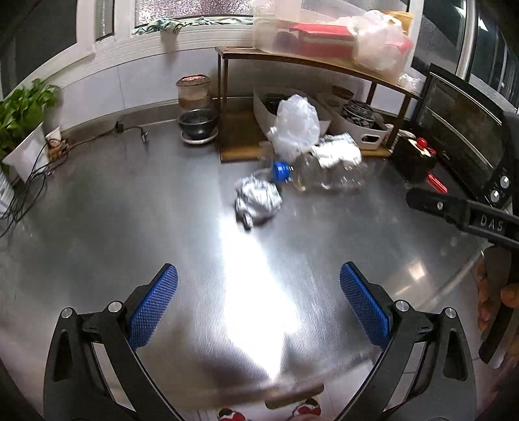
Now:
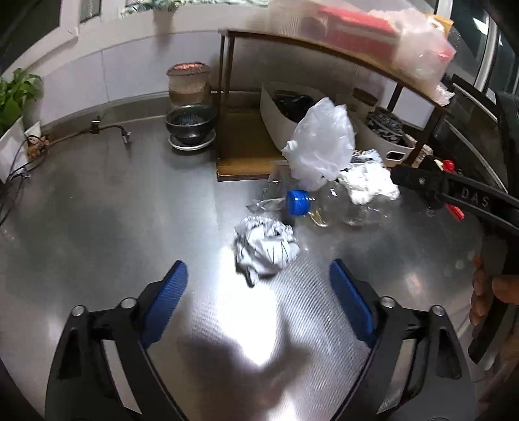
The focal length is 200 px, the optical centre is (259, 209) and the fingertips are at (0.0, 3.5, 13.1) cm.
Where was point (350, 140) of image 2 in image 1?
[315, 123]
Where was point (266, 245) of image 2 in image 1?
[255, 193]
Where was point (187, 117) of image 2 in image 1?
[195, 118]
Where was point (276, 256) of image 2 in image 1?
[263, 199]
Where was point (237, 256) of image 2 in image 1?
[236, 208]
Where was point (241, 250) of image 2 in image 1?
[239, 201]
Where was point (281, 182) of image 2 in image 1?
[268, 158]
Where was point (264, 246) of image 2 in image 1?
[254, 193]
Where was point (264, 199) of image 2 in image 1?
[256, 171]
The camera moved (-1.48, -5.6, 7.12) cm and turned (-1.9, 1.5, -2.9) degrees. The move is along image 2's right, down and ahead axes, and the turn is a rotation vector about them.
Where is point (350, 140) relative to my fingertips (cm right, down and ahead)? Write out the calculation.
In image 1: (315, 123)
Lens distortion: too large to triangulate
Depth ≈ 18.7 cm
Right of the camera ≈ 9.5 cm
Down from the camera ≈ -7.3 cm
Offset = (right, down, depth) − fingertips = (9.5, -7.3, 18.7) − (0.0, 3.5, 13.1) = (9.5, -10.8, 5.6) cm
Between the fingers? no
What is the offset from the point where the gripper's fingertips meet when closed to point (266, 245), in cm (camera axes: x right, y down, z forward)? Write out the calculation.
In image 1: (255, 193)
Lens distortion: small
Corrected for the turn = (255, 193) rotated by (1.9, -1.5, 2.9) degrees = (251, 186)
Disparity in y = 186 − 245 = -59 px
Pixels from centre = 186 − 209 = -23 px
Depth = (focal length × move down − pixels from centre × move ahead) / disparity = (200 × (-5.6) − (-23) × 7.12) / (-59) = (-1120 − (-163.76)) / (-59) = -956.24 / (-59) = 16.2 cm
Right of the camera = (x − centre x) × depth / focal length = (266 − 259) × 16.2 / 200 = 0.6 cm
Down from the camera = (y − centre y) × depth / focal length = (245 − 209) × 16.2 / 200 = 2.9 cm
Offset = (right, down, depth) − fingertips = (0.6, 2.9, 16.2) − (0.0, 3.5, 13.1) = (0.6, -0.6, 3.1) cm
Between the fingers? no
